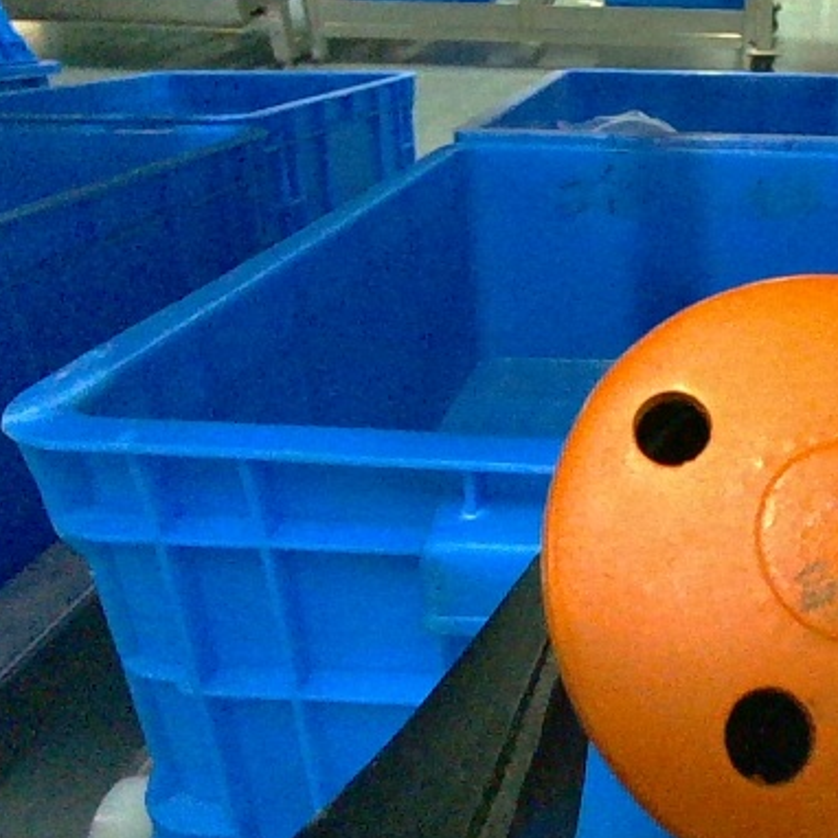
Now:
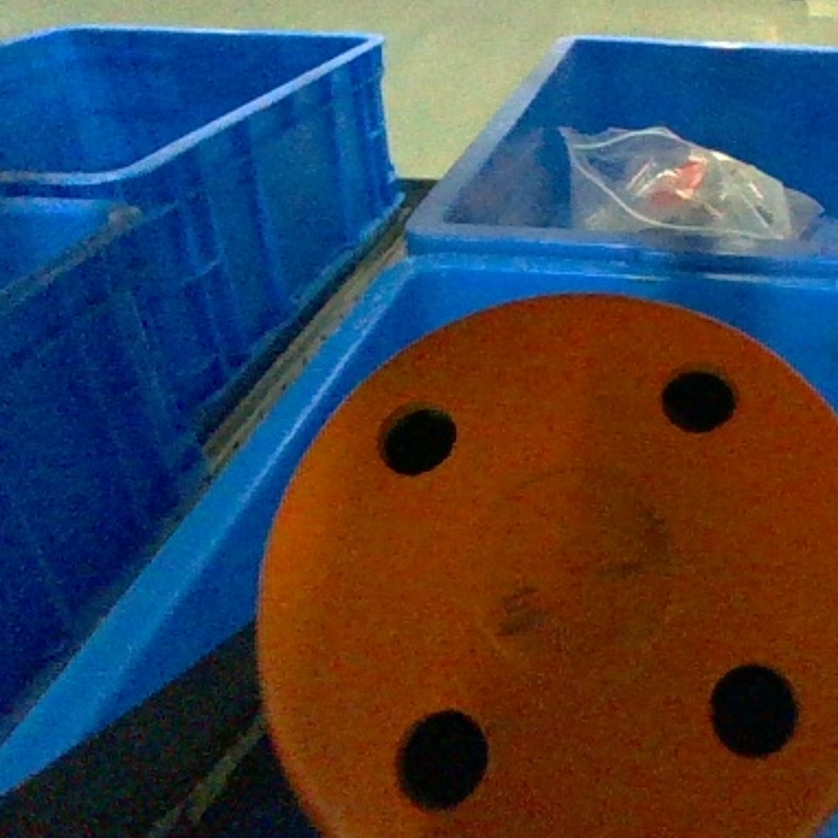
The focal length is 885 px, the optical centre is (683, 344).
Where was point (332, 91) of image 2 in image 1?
[378, 102]
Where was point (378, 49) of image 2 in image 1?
[411, 80]
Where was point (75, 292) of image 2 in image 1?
[228, 167]
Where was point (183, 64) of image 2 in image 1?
[253, 98]
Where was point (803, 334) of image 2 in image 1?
[730, 189]
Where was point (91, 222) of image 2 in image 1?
[232, 133]
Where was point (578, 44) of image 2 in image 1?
[570, 75]
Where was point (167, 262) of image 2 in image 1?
[270, 186]
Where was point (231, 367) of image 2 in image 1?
hidden
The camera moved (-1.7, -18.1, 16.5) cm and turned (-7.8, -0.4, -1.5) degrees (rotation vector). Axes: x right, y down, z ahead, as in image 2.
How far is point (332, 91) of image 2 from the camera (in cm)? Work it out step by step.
Same point in image 1: (378, 102)
Lens distortion: small
With the camera's turn undone = (378, 102) rotated by (7.8, 0.4, 1.5) degrees = (378, -41)
Parallax in y = -41 − 91 = -132 px
Pixels from centre = -41 − 344 = -385 px
Depth = (focal length × move down − pixels from centre × move ahead) / parallax = (885 × (-18.1) − (-385) × 16.5) / (-132) = (-16018.5 − (-6352.5)) / (-132) = -9666 / (-132) = 73.2 cm
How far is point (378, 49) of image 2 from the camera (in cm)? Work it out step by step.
Same point in image 1: (411, 80)
Lens distortion: small
With the camera's turn undone = (411, 80) rotated by (7.8, 0.4, 1.5) degrees = (413, -64)
Parallax in y = -64 − 49 = -113 px
Pixels from centre = -64 − 344 = -408 px
Depth = (focal length × move down − pixels from centre × move ahead) / parallax = (885 × (-18.1) − (-408) × 16.5) / (-113) = (-16018.5 − (-6732)) / (-113) = -9286.5 / (-113) = 82.2 cm
